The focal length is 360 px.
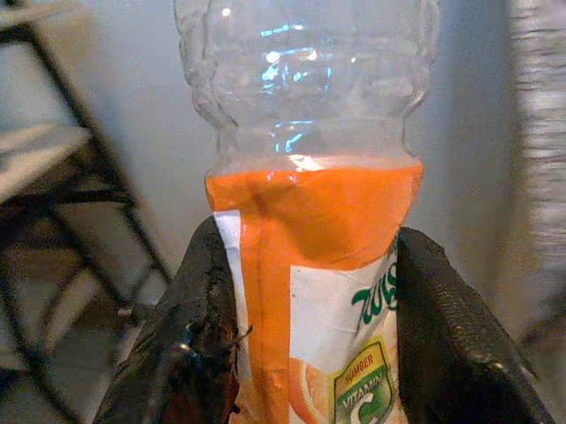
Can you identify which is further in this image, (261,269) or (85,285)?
(85,285)

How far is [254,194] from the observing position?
0.205ft

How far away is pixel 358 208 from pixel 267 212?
0.051 ft

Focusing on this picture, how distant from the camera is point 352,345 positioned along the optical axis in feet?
0.22

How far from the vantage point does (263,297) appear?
0.211 ft

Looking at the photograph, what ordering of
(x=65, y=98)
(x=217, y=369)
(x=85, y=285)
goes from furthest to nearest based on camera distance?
(x=85, y=285) → (x=65, y=98) → (x=217, y=369)

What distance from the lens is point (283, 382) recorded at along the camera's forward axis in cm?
6.7

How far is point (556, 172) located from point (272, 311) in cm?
32.2

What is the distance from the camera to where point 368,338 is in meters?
0.07

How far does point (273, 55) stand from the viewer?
0.235 feet

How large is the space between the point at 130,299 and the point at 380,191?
3.165ft

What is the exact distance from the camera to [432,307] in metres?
0.07

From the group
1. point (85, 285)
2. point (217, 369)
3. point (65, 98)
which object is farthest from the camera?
point (85, 285)

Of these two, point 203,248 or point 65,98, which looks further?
point 65,98

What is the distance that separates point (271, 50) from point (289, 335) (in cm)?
5.6

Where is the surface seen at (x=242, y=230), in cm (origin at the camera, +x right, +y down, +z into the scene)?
(-0.7, 0.4, 6.4)

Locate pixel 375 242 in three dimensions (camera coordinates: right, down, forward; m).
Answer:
(0.016, 0.006, 0.063)

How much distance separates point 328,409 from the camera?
0.229ft

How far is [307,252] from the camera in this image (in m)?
0.06

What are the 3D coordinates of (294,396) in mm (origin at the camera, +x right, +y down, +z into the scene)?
(2, 35, 67)

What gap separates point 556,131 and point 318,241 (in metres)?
0.31
